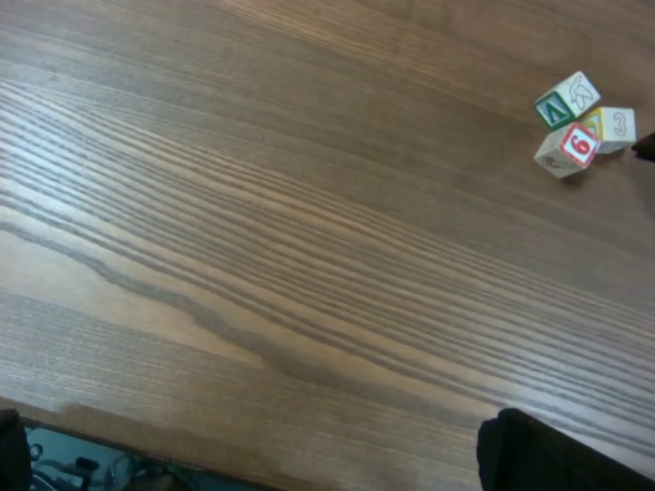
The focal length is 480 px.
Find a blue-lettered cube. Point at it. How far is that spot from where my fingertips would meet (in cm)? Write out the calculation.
Where the fingertips would meet: pixel (259, 436), depth ≈ 9.5 cm
Blue-lettered cube: pixel (571, 98), depth ≈ 39.0 cm
Forward = object depth - fingertip depth = 39.0 - 9.5 = 29.5 cm
Right of the fingertips ≈ 25.4 cm
Down from the fingertips ≈ -17.2 cm
Total distance = sqrt(forward^2 + right^2 + down^2) = sqrt(29.5^2 + 25.4^2 + (-17.2)^2) = 42.6 cm
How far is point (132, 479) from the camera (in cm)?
32.5
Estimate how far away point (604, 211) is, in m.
0.408
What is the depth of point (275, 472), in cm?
34.4
